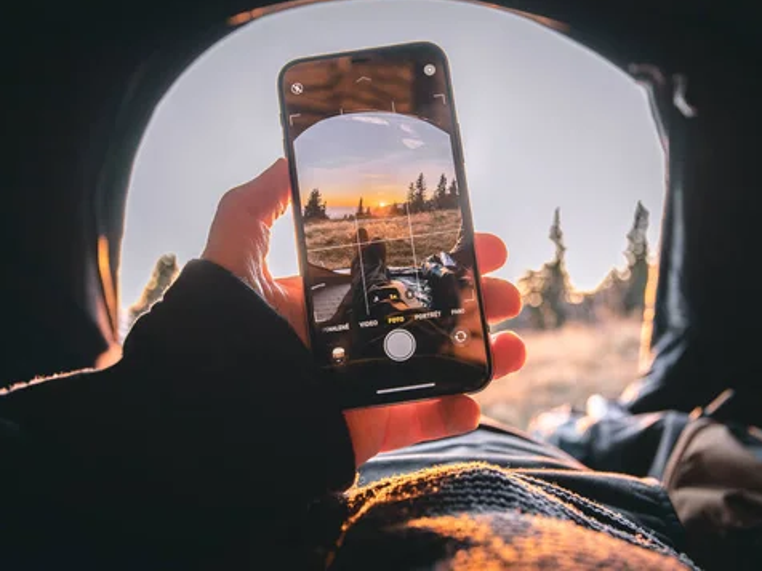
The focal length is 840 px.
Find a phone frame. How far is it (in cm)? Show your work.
Position in the image: (463, 219)
Edges: (354, 50), (421, 399)
Span in the image = sqrt((421 - 354)^2 + (399 - 50)^2) = 355 px
Real span: about 14.4 cm
Distance = focal length * real span / span in the image = 840 * 14.4 / 355 = 34.1 cm
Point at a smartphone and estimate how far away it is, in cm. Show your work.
Position in the image: (385, 224)
Edges: (359, 51), (410, 397)
Span in the image = sqrt((410 - 359)^2 + (397 - 51)^2) = 350 px
Real span: about 14.1 cm
Distance = focal length * real span / span in the image = 840 * 14.1 / 350 = 33.8 cm
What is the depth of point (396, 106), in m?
0.35
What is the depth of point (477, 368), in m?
0.33
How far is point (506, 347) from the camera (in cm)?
33.8
